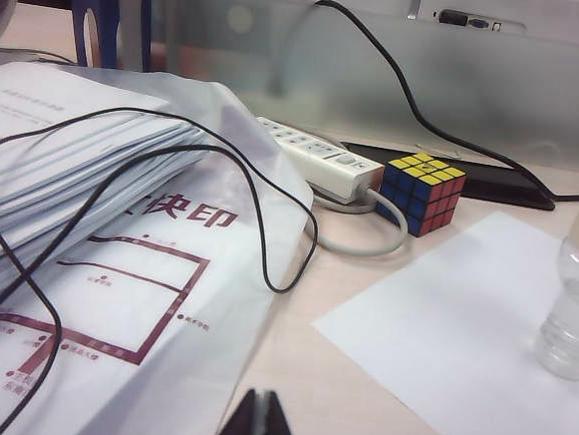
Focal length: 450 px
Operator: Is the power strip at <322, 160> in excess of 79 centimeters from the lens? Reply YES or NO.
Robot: NO
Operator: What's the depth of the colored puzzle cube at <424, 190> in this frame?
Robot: Its depth is about 41.8 centimeters.
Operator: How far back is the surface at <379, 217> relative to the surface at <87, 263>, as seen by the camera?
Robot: The surface at <379, 217> sits 15.6 centimeters further back.
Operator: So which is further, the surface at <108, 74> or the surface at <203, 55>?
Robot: Farther: the surface at <203, 55>
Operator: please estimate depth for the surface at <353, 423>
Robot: It's 26.0 centimeters away.
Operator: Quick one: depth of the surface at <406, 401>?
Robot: It's 27.5 centimeters away.
